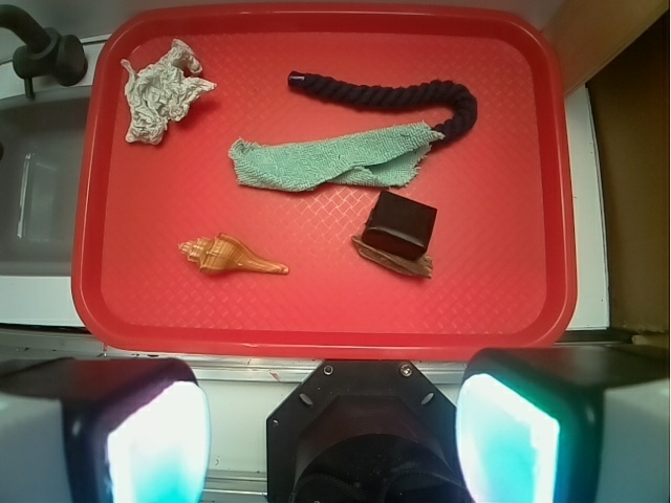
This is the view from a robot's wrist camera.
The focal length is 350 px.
(1) What is the direct line distance between the surface at x=471, y=42 and the shell at x=226, y=255? In centimeters, please.
Solution: 28.9 centimeters
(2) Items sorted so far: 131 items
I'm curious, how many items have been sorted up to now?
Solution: 131 items
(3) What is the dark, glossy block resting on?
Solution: A flat brown piece, like bark
(4) What depth does the camera see the shell at x=226, y=255 at? In centimeters, please.
Solution: 27.2 centimeters
(5) The red tray at x=315, y=340 from the black block at x=399, y=225, distance? In centimeters, please.
Solution: 11.2 centimeters
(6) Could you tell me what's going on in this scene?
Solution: A red tray holds a handful of assorted objects, including a crumpled white wad, a dark rope, a teal cloth, a spiral shell and a dark block. The tray sits beside a grey sink with a dark faucet. Parts of a gripper with glowing, bluish-white pads show along the bottom edge.
(7) What's the depth to the black block at x=399, y=225? In centimeters, please.
Solution: 25.7 centimeters
